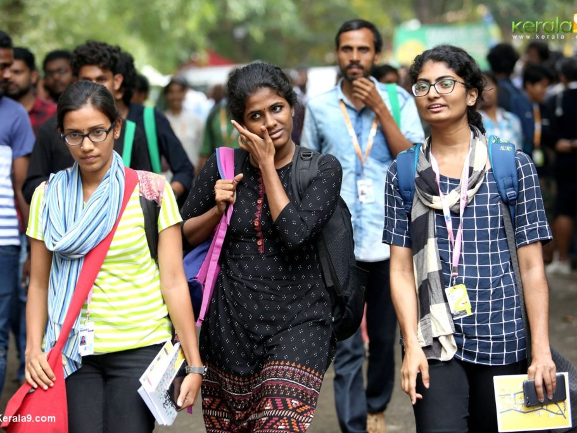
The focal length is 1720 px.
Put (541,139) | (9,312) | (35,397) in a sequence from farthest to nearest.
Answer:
(541,139)
(9,312)
(35,397)

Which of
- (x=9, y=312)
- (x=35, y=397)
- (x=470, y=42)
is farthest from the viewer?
(x=470, y=42)

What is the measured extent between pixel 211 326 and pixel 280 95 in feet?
3.57

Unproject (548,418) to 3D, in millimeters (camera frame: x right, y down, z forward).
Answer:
(1049, 816, 6945)

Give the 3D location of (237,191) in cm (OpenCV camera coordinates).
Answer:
(-23, -11, 773)

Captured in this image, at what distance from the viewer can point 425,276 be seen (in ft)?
23.9

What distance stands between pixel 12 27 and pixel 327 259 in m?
17.9

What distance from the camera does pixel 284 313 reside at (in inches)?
293

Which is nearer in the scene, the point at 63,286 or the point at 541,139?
the point at 63,286

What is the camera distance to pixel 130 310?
24.1 feet

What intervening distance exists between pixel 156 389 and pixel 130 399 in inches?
8.8

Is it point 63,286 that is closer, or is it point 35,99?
point 63,286

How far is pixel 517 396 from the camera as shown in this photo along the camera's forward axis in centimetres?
690

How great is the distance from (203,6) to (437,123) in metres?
35.0

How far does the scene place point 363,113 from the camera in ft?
35.6

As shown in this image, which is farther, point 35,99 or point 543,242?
point 35,99

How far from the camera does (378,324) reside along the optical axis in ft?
35.7

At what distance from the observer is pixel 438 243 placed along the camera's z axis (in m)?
7.26

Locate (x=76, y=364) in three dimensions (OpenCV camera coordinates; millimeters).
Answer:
(-903, 628, 7310)

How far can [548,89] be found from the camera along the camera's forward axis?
2507cm

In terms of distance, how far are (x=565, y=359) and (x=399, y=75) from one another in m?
12.2

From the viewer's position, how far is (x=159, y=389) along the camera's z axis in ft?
23.3

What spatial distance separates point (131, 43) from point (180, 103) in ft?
64.9
